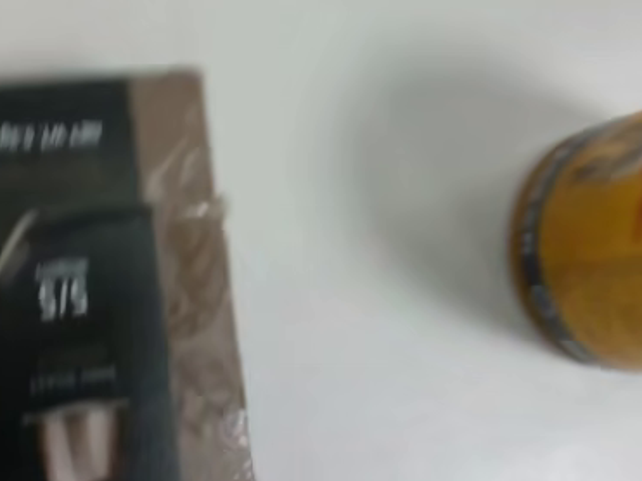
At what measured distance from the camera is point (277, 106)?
250mm

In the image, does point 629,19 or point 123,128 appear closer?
point 123,128

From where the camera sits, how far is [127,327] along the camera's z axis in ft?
0.619

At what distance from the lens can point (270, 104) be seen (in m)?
0.249

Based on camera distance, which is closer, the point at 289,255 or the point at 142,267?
the point at 142,267

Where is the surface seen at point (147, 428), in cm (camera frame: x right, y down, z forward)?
(-3.1, 3.4, 19.0)

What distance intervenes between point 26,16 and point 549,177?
0.130m

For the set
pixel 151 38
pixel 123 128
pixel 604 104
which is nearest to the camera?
pixel 123 128

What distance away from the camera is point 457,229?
10.48 inches

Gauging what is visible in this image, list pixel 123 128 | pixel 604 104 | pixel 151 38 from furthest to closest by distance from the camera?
pixel 604 104
pixel 151 38
pixel 123 128

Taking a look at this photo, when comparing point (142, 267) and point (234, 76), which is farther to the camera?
point (234, 76)

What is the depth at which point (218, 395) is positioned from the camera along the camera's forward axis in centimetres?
19.5

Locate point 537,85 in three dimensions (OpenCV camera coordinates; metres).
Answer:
(0.056, -0.040, 0.275)

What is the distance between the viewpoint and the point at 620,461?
0.281m

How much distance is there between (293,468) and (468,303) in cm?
6.0

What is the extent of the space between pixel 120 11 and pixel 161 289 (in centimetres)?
7.7

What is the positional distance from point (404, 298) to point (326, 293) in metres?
0.021

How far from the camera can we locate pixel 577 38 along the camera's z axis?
11.03 inches

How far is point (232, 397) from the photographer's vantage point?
0.196m

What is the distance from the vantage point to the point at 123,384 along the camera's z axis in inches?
7.40

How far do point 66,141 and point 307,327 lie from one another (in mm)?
86

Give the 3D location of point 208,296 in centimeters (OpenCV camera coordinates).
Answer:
(-2.1, 1.0, 19.4)
